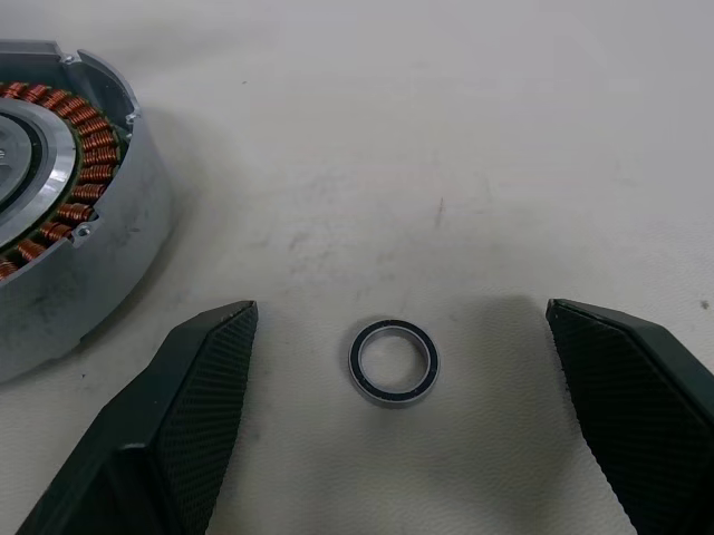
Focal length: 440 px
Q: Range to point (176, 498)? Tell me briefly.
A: Around 6.1 centimeters.
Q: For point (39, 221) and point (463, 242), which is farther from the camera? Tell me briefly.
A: Point (463, 242), I'd say.
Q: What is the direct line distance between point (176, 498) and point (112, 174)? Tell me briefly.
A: Somewhere around 8.0 centimeters.
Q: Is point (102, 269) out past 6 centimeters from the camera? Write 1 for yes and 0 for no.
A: 1
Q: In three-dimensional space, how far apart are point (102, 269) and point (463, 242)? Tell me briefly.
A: Best guess: 9.1 centimeters.
